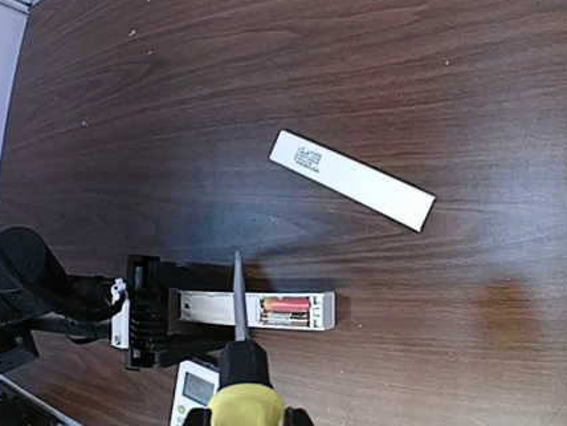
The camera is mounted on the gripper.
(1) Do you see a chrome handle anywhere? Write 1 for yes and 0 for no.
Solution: 0
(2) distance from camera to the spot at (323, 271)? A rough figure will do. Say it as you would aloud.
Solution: Three hundred seventy-two millimetres.
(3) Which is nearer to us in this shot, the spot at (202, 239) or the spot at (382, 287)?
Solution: The spot at (382, 287).
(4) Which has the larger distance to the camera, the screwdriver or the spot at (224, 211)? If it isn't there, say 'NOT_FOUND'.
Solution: The spot at (224, 211).
